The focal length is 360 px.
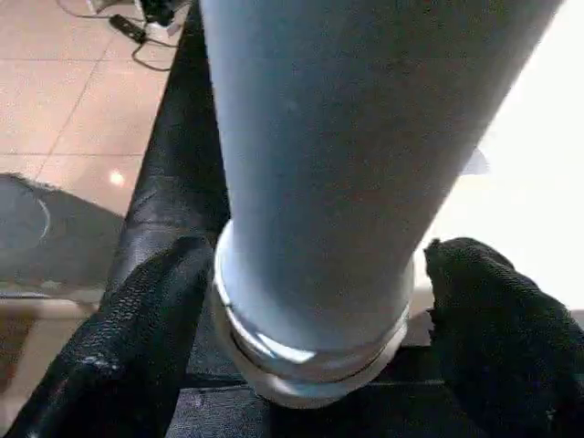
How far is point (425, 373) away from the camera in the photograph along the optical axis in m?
0.146

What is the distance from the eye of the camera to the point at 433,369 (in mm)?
147

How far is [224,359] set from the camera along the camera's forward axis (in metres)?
0.145

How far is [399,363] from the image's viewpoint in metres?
0.148

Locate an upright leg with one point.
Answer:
(310, 183)

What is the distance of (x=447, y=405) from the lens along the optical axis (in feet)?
0.456
